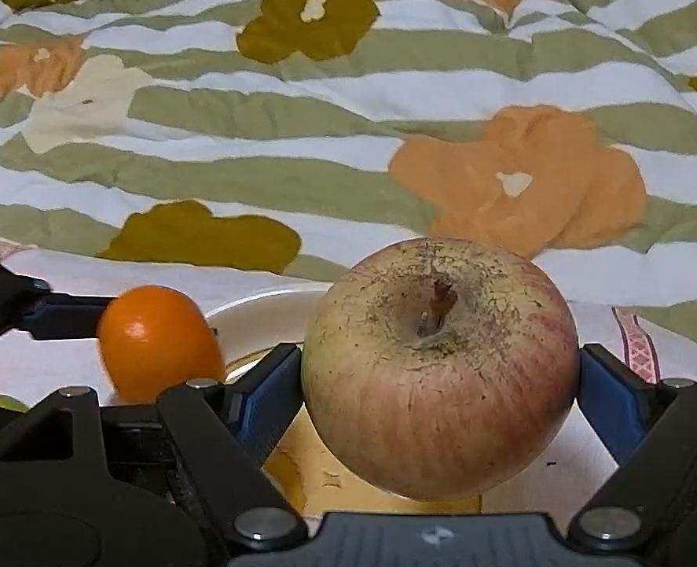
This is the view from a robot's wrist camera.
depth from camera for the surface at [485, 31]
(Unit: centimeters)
Its depth is about 74.0 cm.
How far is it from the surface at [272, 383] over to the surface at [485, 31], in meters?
They're about 0.745 m apart.
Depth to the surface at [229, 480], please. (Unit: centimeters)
Close to 7.2 cm.
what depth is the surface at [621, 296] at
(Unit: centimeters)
I'd say 50.6 cm.
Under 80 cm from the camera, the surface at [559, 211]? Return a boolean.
True
